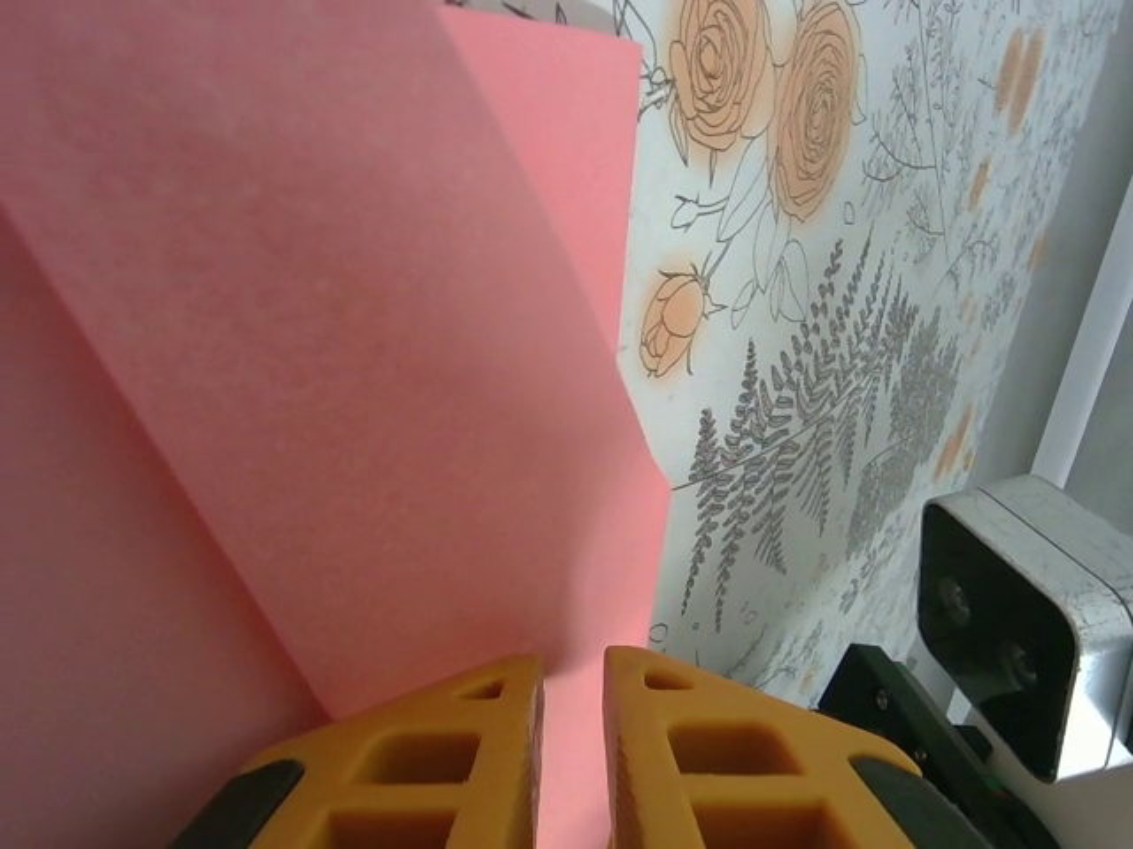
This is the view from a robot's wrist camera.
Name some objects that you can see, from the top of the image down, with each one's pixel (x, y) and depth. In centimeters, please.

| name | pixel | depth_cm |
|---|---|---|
| pink paper sheet | [563, 101] | 7.8 |
| pink paper sheet | [354, 282] | 6.2 |
| pink paper sheet | [138, 673] | 5.7 |

